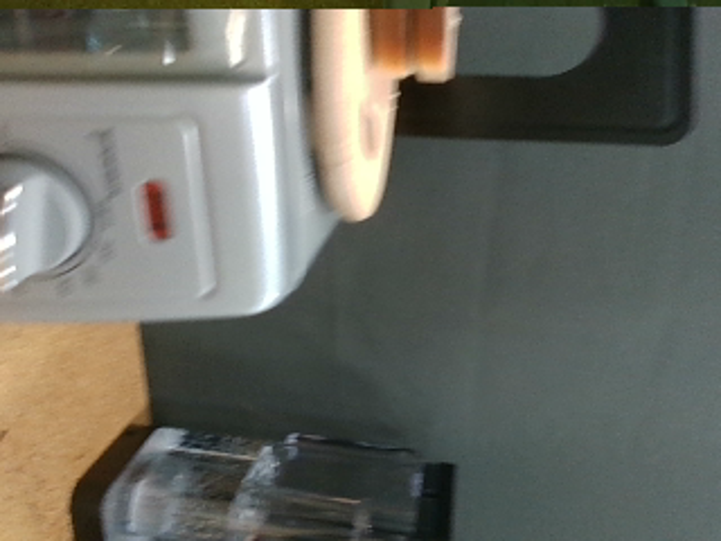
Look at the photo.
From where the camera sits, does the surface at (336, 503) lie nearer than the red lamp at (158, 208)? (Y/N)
N
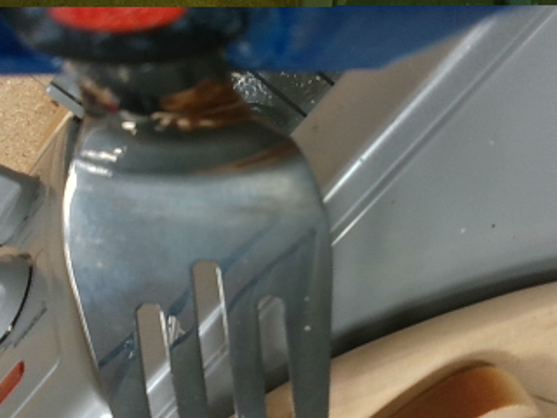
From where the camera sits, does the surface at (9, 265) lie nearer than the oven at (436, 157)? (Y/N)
N
